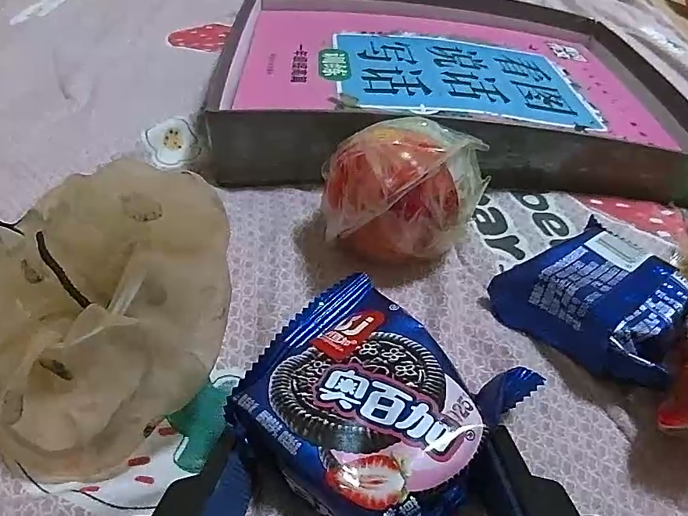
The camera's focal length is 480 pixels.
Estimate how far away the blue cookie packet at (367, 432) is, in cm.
11.6
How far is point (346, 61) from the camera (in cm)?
28.3
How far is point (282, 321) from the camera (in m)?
0.15
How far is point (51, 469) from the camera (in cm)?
10.1
